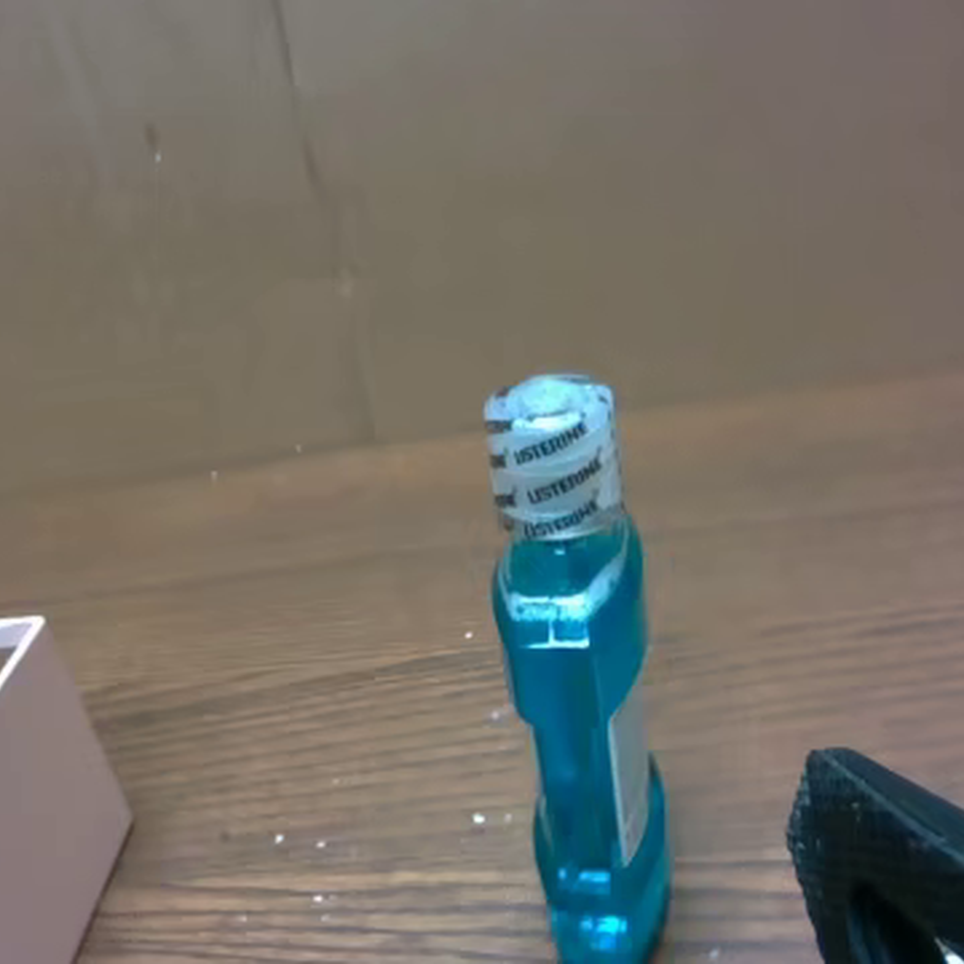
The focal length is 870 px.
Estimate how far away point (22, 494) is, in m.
0.690
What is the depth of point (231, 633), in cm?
46.1
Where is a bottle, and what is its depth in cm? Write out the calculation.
Location: (569, 574)
Opposite edges: (508, 675), (644, 663)
Apparent span = √((644 − 508)² + (675 − 663)²) = 137 px
Physical span ≈ 3.5 cm
Depth = focal length × physical span ÷ apparent span = 870 × 3.5 ÷ 137 = 22.2 cm
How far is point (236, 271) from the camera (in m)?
0.589
